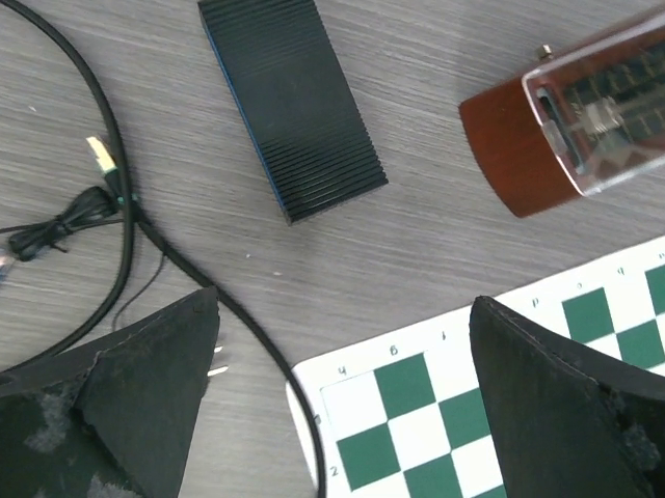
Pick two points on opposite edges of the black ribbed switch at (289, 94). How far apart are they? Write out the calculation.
Physical size ≈ 6.5 cm
Edges: (242, 114), (342, 72)
Apparent size = √((342 - 242)² + (114 - 72)²) = 108 px
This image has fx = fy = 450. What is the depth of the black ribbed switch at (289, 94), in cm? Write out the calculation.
Distance = focal length · physical size / apparent size = 450 · 6.5 / 108 = 27.1 cm
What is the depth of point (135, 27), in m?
0.275
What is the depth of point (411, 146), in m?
0.309
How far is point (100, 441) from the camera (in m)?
0.080
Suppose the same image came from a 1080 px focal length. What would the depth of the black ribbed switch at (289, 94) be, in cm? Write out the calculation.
Distance = focal length · physical size / apparent size = 1080 · 6.5 / 108 = 65.0 cm
